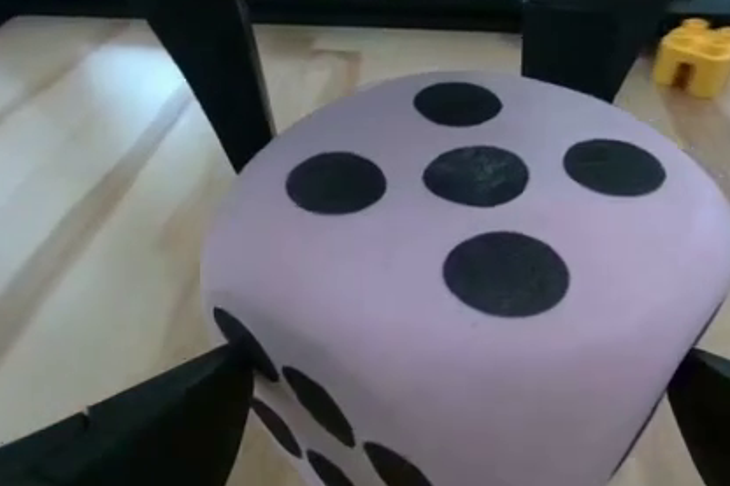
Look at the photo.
In the end effector frame, the vertical misalignment between the approach axis and the small yellow block is 6.0 centimeters up.
The sideways correction needed to align the end effector with the small yellow block is 12.4 centimeters to the right.
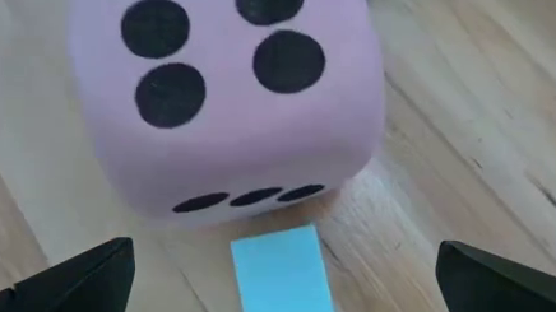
In the end effector frame, the vertical misalignment between the approach axis and the small pale blue block at [287, 302] is 3.6 centimeters down.
The sideways correction needed to align the end effector with the pink die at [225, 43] is 1.7 centimeters to the left.
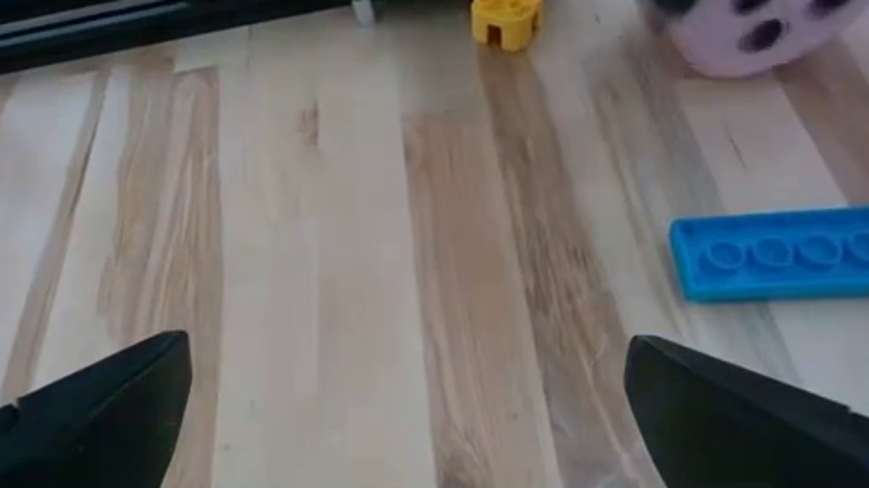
The sideways correction needed to align the end effector with the block at [853, 250] is 17.0 centimeters to the right.
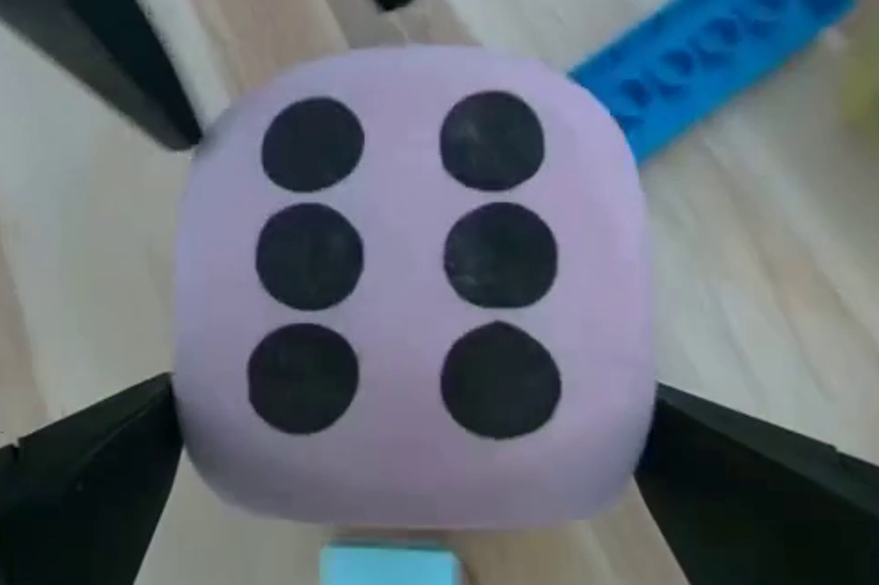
The sideways correction needed to align the end effector with the small pale blue block at [388, 584] is 0.2 centimeters to the left.
